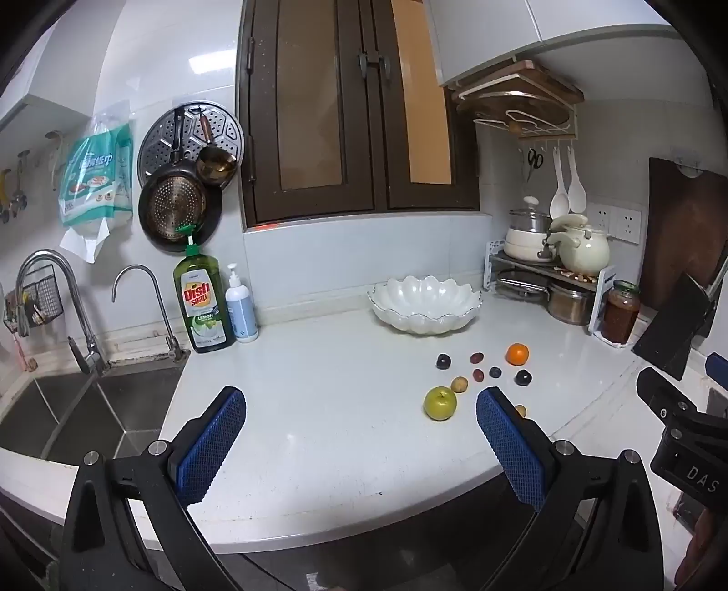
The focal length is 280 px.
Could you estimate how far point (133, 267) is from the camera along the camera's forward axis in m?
0.463

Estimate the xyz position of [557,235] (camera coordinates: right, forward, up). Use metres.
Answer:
(0.509, 0.579, 0.190)

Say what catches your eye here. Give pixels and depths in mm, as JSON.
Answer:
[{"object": "green apple", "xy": [440, 403], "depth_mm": 364}, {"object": "white scalloped bowl", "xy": [426, 306], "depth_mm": 761}, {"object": "dish soap bottle", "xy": [203, 303], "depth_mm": 554}]

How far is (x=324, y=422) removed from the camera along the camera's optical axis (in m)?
0.389

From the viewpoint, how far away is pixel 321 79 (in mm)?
606

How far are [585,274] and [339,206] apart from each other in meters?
0.709

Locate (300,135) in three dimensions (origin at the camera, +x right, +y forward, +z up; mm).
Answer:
(-171, 661, 484)

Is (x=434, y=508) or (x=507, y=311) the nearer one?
(x=434, y=508)

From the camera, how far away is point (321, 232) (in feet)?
2.301

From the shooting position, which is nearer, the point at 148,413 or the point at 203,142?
the point at 148,413

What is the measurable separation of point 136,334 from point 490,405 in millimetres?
869

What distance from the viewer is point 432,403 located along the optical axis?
0.368 m

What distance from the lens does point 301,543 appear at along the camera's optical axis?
0.224 metres

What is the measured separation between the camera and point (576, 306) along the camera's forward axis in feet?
1.909

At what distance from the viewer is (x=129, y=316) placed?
1.955ft

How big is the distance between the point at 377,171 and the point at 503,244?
18.27 inches

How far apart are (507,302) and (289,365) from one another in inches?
25.92

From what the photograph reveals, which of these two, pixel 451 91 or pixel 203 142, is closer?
pixel 203 142
